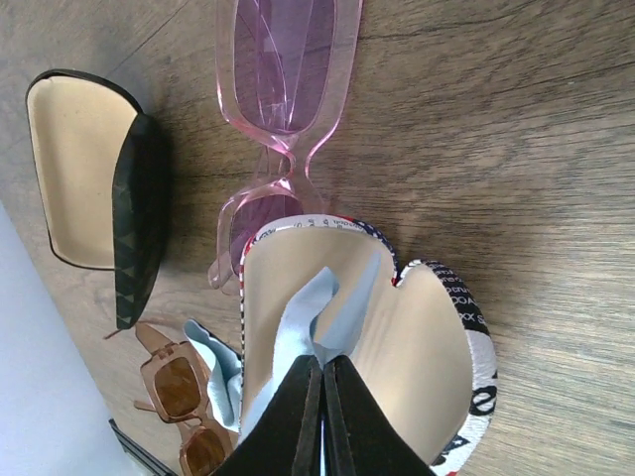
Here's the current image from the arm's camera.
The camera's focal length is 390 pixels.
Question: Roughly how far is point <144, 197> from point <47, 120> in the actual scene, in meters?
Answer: 0.078 meters

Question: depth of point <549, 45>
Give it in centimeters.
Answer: 10.0 centimeters

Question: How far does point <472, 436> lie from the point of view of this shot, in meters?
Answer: 0.104 meters

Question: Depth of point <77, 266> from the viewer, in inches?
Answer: 11.8 inches

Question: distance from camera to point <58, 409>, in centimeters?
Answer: 64.9 centimeters

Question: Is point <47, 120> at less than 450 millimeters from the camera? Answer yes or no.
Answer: Yes

